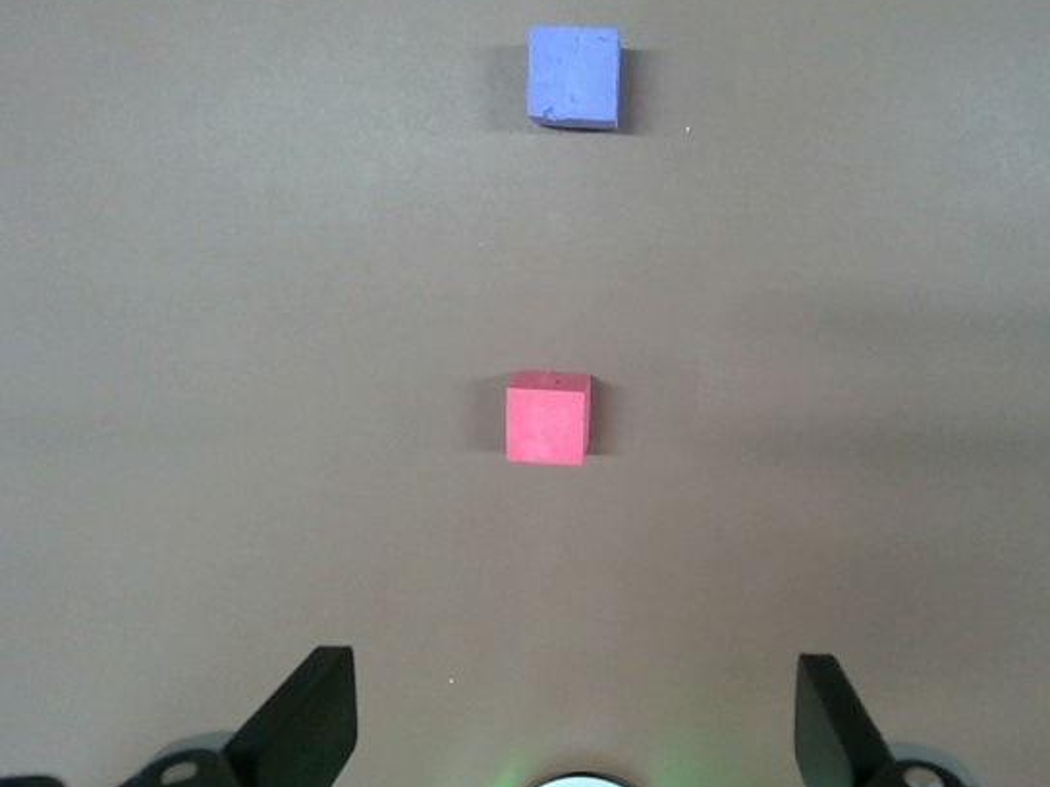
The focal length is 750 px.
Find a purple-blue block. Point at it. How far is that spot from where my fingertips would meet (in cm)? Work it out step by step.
Where the fingertips would meet: pixel (576, 696), depth ~ 16.4 cm
Purple-blue block: pixel (572, 58), depth ~ 50.5 cm
Ahead = object depth - fingertip depth = 50.5 - 16.4 = 34.1 cm
Right of the fingertips ~ -2.5 cm
Down from the fingertips ~ -30.3 cm
Straight-line distance = sqrt(ahead**2 + right**2 + down**2) = sqrt(34.1**2 + (-2.5)**2 + (-30.3)**2) = 45.7 cm
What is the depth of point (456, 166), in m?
0.582
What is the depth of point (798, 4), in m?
0.545
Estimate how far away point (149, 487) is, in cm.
66.0
